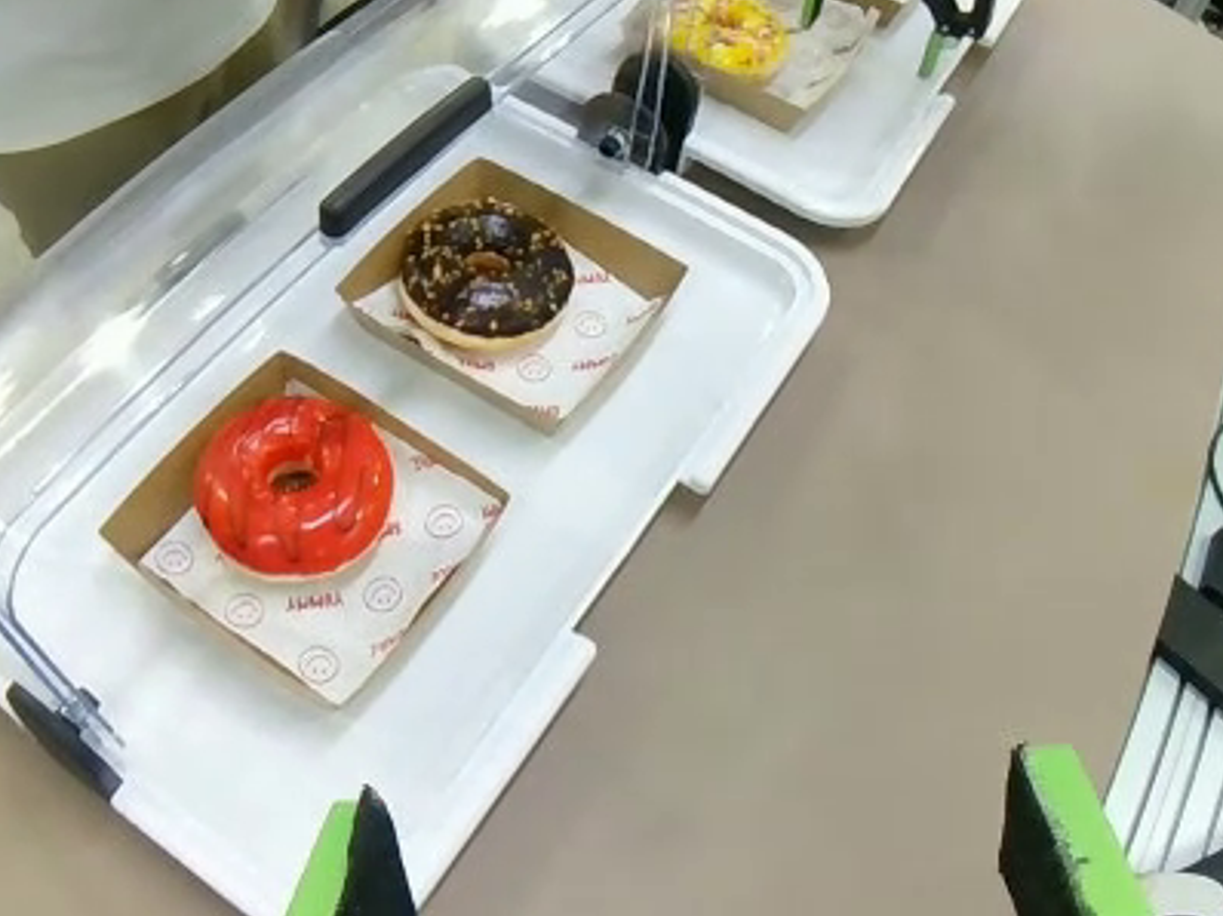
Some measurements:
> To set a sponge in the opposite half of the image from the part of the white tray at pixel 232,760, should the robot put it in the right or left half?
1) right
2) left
1
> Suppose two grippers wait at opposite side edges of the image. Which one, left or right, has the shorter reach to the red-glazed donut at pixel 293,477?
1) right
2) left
2
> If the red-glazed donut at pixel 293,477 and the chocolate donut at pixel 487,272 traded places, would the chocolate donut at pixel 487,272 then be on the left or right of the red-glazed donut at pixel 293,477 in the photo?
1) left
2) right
1
